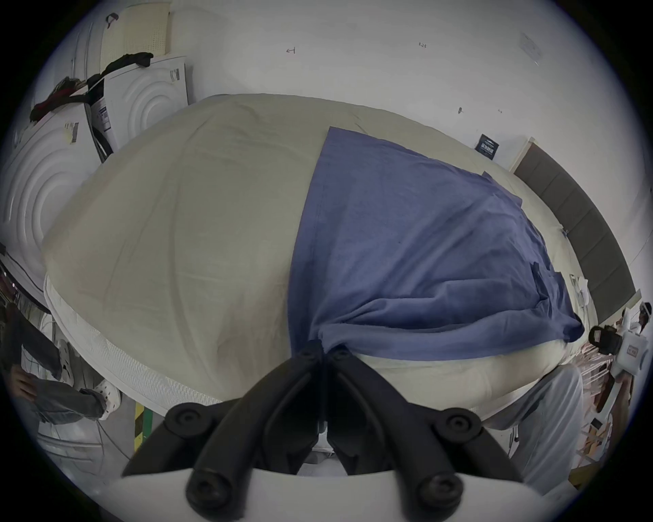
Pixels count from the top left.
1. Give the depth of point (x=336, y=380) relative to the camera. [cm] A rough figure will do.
Estimated at 8 centimeters.
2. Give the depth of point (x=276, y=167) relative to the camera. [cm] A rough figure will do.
Estimated at 27 centimeters.
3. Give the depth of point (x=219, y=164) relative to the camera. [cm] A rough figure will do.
Estimated at 26 centimeters.
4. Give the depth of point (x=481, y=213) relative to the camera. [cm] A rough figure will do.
Estimated at 28 centimeters.
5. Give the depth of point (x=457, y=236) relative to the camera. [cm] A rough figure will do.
Estimated at 23 centimeters.
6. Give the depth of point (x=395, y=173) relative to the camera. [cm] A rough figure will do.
Estimated at 30 centimeters.
